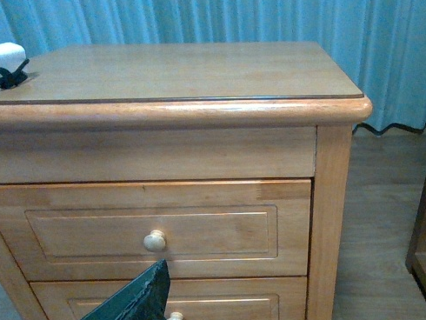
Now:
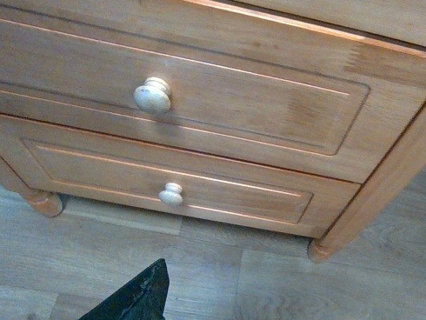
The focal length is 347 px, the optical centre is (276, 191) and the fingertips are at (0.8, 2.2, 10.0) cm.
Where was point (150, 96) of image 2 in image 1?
[153, 239]
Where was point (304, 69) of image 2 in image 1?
[236, 204]
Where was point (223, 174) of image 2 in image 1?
[210, 293]
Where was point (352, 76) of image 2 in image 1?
[263, 202]
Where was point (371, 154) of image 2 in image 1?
[299, 249]
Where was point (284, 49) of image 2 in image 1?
[222, 196]
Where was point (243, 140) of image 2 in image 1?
[216, 260]
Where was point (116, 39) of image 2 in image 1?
[133, 213]
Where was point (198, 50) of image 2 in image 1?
[177, 208]
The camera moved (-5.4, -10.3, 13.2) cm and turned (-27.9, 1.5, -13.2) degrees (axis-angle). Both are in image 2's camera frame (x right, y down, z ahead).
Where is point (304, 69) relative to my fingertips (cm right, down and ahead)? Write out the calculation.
Match in image 1: (236, 204)
Lens distortion: small
Without the rotation = (236, 204) rotated by (27.9, -1.5, 13.2) degrees = (241, 12)
Disparity in x = 241 - 304 = -63 px
Pixels from centre = 241 - 276 = -35 px
Depth = (focal length · move right - pixels from centre · move ahead) / disparity = (347 · (-5.4) - (-35) · 13.2) / (-63) = (-1873.8 - (-462)) / (-63) = -1411.8 / (-63) = 22.4 cm
Right of the camera = (x - centre x) · depth / focal length = (304 - 276) · 22.4 / 347 = 1.8 cm
Down from the camera = (y - centre y) · depth / focal length = (69 - 191) · 22.4 / 347 = -7.9 cm
Offset = (right, down, depth) - fingertips = (1.8, -7.9, 22.4) - (0.8, 2.2, 10.0) = (1.0, -10.1, 12.4) cm
Between the fingers? no
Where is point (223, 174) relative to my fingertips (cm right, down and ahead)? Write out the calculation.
Match in image 1: (210, 293)
Lens distortion: small
Without the rotation = (210, 293) rotated by (27.9, -1.5, 13.2) degrees = (199, 103)
Disparity in y = 103 - 174 = -71 px
Pixels from centre = 103 - 191 = -88 px
Depth = (focal length · move down - pixels from centre · move ahead) / disparity = (347 · (-10.3) - (-88) · 13.2) / (-71) = (-3574.1 - (-1161.6)) / (-71) = -2412.5 / (-71) = 34.0 cm
Right of the camera = (x - centre x) · depth / focal length = (223 - 276) · 34.0 / 347 = -5.2 cm
Down from the camera = (y - centre y) · depth / focal length = (174 - 191) · 34.0 / 347 = -1.7 cm
Offset = (right, down, depth) - fingertips = (-5.2, -1.7, 34.0) - (0.8, 2.2, 10.0) = (-6.0, -3.9, 24.0) cm
Between the fingers? no
